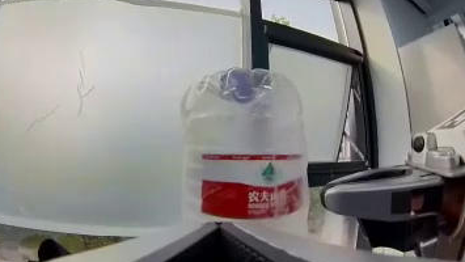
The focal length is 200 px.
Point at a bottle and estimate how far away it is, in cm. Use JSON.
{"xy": [245, 164], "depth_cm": 29.5}
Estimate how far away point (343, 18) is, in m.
1.42
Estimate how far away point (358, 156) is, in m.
1.26
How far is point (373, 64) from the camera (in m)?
1.22
